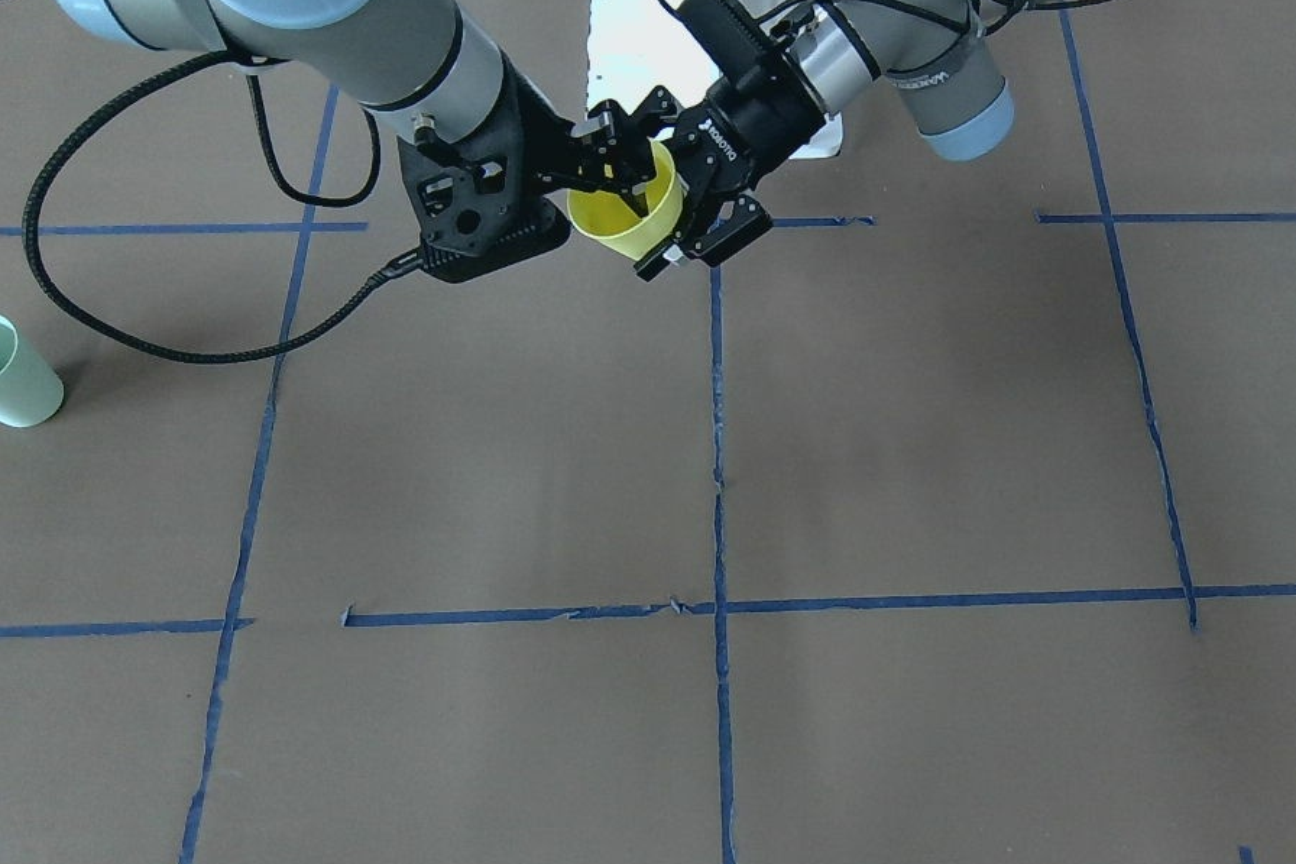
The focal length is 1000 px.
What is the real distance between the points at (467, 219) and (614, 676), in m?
0.40
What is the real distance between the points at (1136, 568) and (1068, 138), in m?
0.48
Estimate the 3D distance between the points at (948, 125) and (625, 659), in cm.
49.6
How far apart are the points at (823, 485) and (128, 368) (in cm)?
63.3
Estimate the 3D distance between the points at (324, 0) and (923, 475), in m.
0.59
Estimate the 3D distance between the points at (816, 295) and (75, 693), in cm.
70.7
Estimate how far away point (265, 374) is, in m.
0.91
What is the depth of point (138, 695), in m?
0.79
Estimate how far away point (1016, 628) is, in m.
0.84
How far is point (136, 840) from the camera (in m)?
0.74
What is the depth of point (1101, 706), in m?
0.81
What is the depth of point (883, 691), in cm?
81.1
